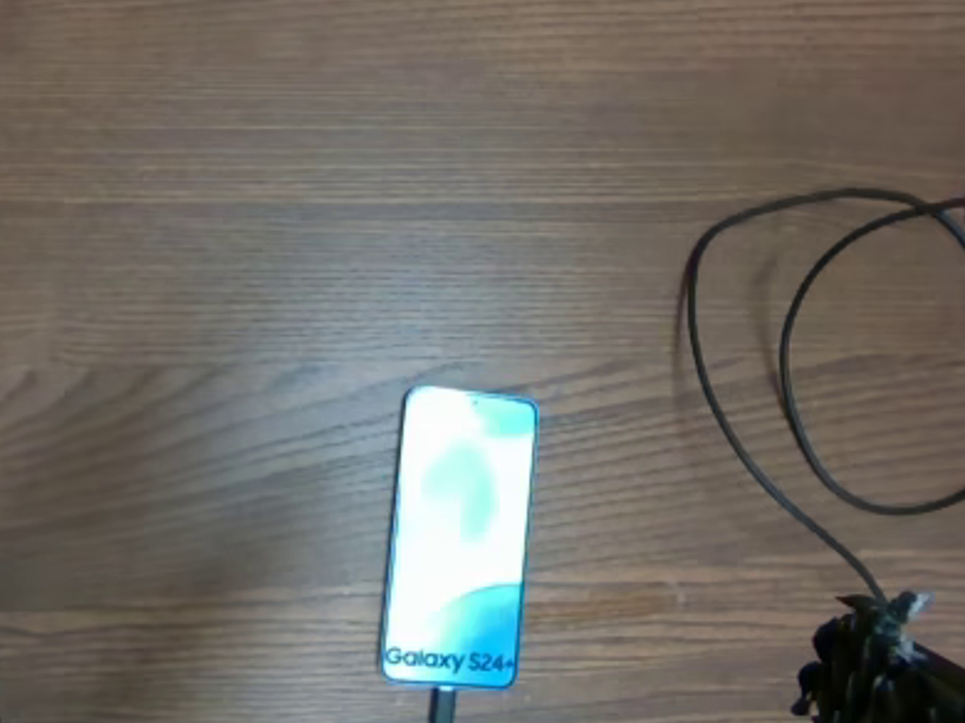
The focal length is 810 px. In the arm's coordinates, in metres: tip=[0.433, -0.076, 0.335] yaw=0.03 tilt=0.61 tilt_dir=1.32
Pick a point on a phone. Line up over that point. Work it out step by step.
Phone: pixel (466, 456)
Where the gripper would land: (256, 525)
Error right in the picture ≈ 0.113 m
Error up in the picture ≈ 0.039 m
Picture right, in the arm's axes = (cos(yaw), sin(yaw)) = (cos(0.03), sin(0.03)) = (1.000, 0.030)
Picture up, in the arm's axes = (-sin(yaw), cos(yaw)) = (-0.030, 1.000)
Move = error right × picture right + error up × picture up = 0.113 × (1.000, 0.030) + 0.039 × (-0.030, 1.000) = (0.112, 0.042) m
Goal = tip + move = (0.433, -0.076) + (0.112, 0.042) = (0.545, -0.034) m
Distance to move = √(0.112² + 0.042²) = 0.120 m
Already lined up (within 0.02 m)? 0.120 ≥ 0.02, so no
